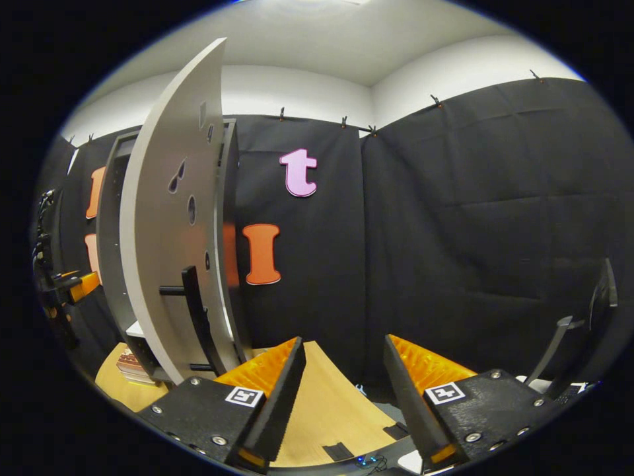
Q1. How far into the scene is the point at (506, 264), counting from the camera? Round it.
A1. 46 cm

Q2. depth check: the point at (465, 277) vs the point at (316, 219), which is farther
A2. the point at (316, 219)

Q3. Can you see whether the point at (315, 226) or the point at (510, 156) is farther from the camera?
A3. the point at (315, 226)

